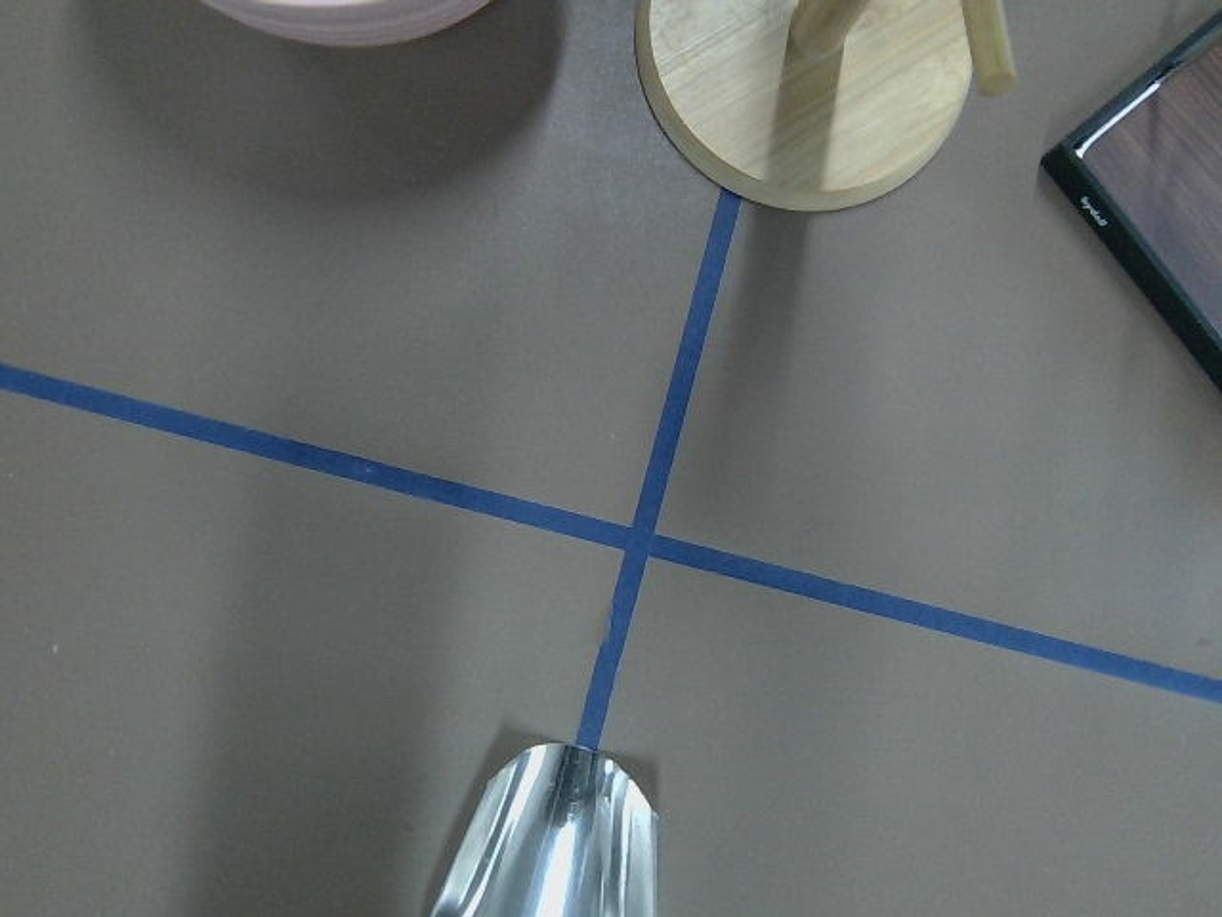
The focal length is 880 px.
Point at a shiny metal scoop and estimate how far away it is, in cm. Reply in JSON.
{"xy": [562, 831], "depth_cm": 35.2}
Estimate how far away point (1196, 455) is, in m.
0.40
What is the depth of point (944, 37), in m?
0.39
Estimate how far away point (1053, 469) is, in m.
0.39
